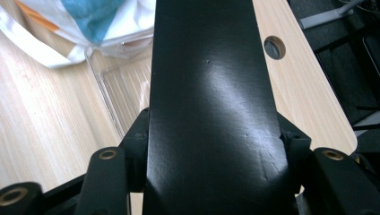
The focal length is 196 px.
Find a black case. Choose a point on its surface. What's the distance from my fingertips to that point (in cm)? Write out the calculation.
Where the fingertips would meet: at (205, 118), depth ≈ 11.2 cm
Black case: at (208, 89), depth ≈ 8.0 cm
Forward = object depth − fingertip depth = 8.0 − 11.2 = -3.2 cm
Right of the fingertips ≈ -0.1 cm
Down from the fingertips ≈ -1.4 cm
Total distance = √(forward² + right² + down²) = √((-3.2)² + (-0.1)² + (-1.4)²) = 3.5 cm
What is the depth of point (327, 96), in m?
0.383
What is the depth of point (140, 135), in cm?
7.7
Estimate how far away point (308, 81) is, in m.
0.377
